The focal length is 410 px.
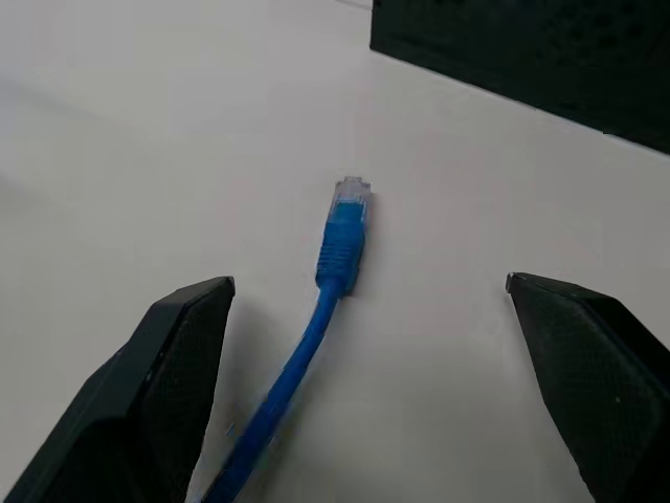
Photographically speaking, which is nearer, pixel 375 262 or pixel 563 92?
pixel 375 262

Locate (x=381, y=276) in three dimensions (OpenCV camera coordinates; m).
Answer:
(0.015, 0.007, 0.124)

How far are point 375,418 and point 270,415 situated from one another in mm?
26

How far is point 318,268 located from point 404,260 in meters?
0.03

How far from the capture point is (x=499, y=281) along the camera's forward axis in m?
0.12

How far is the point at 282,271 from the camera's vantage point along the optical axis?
0.12 m

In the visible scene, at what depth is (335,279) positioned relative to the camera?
0.11 metres

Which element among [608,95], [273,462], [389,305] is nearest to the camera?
[273,462]

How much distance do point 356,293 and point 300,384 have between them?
0.03m

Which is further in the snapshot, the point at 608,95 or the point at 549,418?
the point at 608,95

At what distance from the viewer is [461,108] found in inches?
7.57

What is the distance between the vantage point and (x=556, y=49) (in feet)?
0.53

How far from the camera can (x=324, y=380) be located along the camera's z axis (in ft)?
0.34

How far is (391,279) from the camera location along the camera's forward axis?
123mm

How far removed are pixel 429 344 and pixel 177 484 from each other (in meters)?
0.07

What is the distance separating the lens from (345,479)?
9.0cm

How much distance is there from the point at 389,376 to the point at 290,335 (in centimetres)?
2.8

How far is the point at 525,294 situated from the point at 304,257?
0.208ft

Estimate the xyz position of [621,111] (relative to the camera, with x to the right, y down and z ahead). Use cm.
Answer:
(11.7, -5.6, 16.4)

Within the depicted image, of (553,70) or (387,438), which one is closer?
(387,438)

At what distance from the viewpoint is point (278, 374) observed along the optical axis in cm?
10.4

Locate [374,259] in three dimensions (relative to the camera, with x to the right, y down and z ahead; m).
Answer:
(0.014, 0.002, 0.127)

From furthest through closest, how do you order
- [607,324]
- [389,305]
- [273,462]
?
[389,305], [273,462], [607,324]
